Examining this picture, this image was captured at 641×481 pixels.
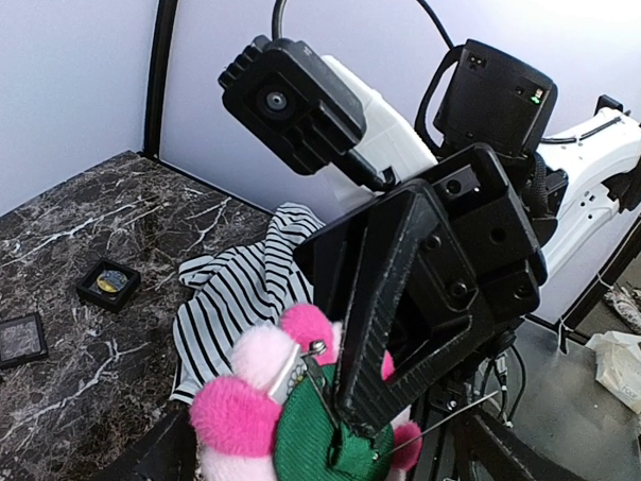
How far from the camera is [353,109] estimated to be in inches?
5.11

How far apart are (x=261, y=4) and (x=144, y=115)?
377 millimetres

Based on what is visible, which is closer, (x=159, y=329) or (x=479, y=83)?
(x=479, y=83)

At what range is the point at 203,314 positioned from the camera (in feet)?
1.45

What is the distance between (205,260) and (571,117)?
0.62 m

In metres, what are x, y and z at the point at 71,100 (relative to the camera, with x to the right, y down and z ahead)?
(-0.459, -0.260, 0.529)

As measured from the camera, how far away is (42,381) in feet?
1.02

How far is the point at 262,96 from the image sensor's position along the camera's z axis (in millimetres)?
126

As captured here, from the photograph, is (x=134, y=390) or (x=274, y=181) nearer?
(x=134, y=390)

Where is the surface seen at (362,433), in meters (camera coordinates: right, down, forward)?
(0.011, 0.048, 0.082)

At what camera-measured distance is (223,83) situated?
12.5cm

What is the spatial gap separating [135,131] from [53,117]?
23.9 centimetres

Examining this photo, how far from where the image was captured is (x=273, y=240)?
56.2 cm

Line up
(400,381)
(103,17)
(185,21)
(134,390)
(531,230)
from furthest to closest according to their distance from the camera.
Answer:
(185,21)
(103,17)
(134,390)
(531,230)
(400,381)

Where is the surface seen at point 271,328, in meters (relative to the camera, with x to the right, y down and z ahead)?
(-0.011, 0.020, 0.082)

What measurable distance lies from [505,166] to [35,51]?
0.66 m

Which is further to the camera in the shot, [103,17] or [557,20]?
[103,17]

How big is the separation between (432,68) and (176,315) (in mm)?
527

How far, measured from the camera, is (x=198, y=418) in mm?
66

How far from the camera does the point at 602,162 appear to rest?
0.862 ft

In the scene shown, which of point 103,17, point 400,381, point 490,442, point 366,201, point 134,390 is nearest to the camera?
point 490,442

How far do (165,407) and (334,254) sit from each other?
332 mm

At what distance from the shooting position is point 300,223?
598mm
